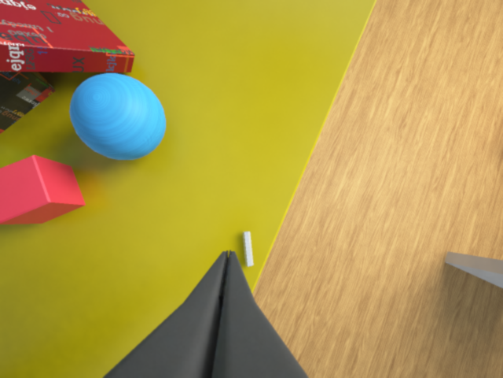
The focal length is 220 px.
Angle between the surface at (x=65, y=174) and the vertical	0 deg
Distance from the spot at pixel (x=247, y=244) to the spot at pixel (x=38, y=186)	16.8 cm
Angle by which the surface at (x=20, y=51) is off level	90 deg
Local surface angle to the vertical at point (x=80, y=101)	69 deg
